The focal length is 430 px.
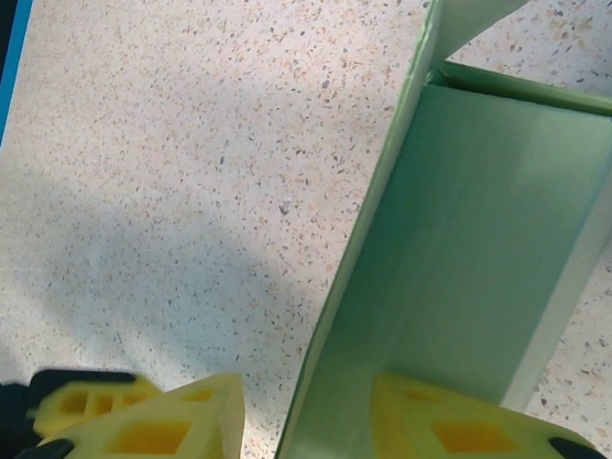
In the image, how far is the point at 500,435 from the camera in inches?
2.63

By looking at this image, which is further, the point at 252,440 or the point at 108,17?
the point at 108,17

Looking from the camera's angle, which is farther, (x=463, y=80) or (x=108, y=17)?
(x=108, y=17)

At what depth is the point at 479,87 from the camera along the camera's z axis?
0.09 meters

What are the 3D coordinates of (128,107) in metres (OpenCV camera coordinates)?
(-0.148, -0.102, 0.356)

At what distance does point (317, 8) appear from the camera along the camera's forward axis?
0.810 ft

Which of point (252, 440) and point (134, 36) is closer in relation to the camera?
point (252, 440)

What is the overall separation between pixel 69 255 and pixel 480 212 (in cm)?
39.7

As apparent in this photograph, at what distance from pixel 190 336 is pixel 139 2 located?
11.05 inches

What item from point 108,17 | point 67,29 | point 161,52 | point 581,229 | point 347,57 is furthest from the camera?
point 67,29

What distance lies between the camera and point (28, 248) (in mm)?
446

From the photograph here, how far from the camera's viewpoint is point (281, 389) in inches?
9.31

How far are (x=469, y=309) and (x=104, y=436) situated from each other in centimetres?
6.9

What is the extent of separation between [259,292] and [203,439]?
0.618 ft

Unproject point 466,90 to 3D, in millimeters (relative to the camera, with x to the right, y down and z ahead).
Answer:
(34, -30, 93)

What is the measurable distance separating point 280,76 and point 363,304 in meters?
0.20

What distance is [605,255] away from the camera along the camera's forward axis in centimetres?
15.7

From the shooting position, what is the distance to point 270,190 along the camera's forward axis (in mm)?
255

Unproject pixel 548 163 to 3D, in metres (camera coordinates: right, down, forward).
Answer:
(0.045, -0.012, 0.081)

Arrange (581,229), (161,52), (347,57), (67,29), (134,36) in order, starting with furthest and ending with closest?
(67,29), (134,36), (161,52), (347,57), (581,229)

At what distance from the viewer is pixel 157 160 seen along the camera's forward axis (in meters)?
0.32

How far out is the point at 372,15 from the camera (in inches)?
8.86

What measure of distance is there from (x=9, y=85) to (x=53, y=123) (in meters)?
0.16
